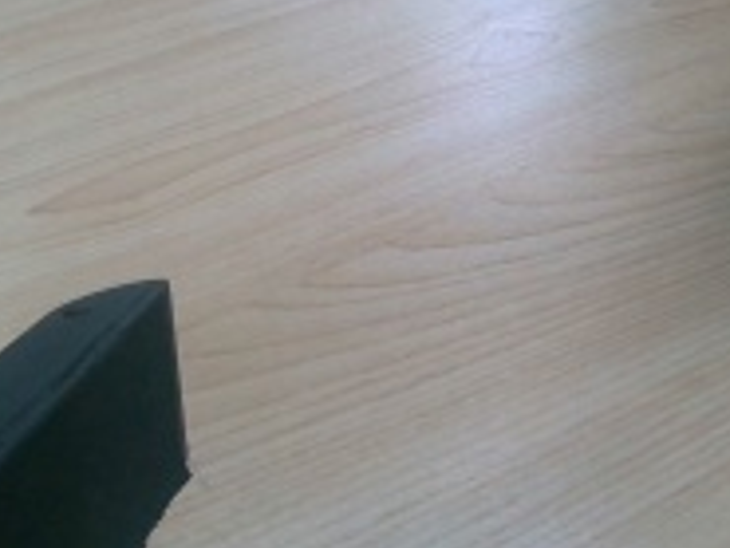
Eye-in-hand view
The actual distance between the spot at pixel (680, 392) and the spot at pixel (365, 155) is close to four inches.
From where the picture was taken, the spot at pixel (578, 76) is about ten inches away.
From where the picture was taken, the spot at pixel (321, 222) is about eight inches away.
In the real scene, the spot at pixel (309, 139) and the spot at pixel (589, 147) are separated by three inches, point to point.
